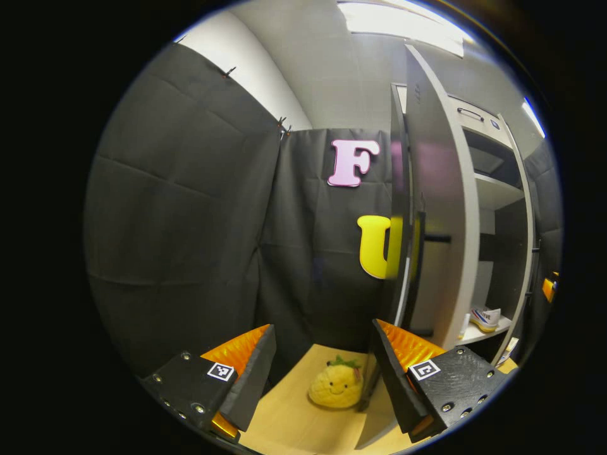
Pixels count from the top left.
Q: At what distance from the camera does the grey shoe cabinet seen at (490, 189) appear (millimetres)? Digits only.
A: 370
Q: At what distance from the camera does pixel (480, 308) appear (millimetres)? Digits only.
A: 433
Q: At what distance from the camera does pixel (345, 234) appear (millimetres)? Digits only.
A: 1020
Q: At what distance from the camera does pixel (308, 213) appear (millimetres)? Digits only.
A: 1126
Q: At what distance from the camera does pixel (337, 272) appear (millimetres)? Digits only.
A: 990
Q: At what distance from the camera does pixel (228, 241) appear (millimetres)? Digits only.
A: 1013
